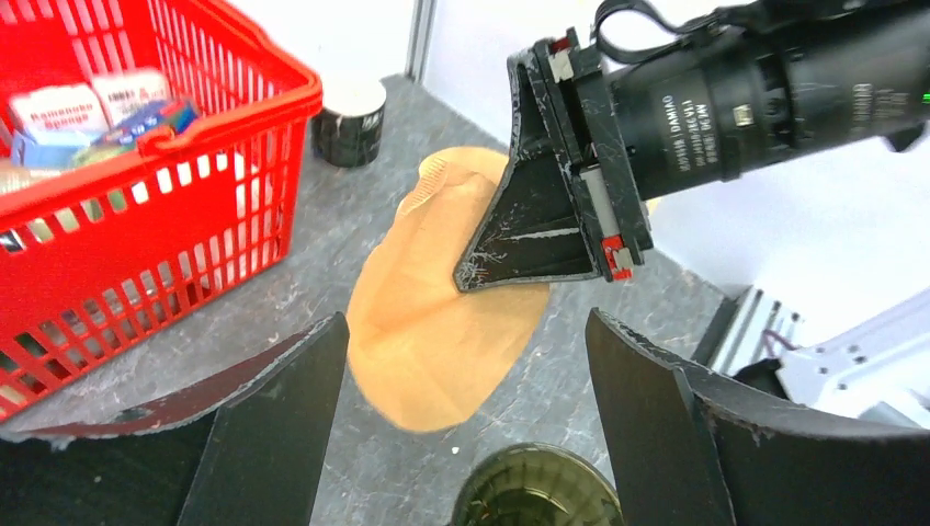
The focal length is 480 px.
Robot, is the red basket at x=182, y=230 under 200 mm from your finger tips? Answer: Nope
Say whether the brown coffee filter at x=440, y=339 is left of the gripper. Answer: Yep
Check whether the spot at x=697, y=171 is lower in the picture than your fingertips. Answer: Nope
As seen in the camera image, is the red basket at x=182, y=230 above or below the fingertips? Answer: Above
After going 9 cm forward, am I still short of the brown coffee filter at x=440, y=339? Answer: Nope
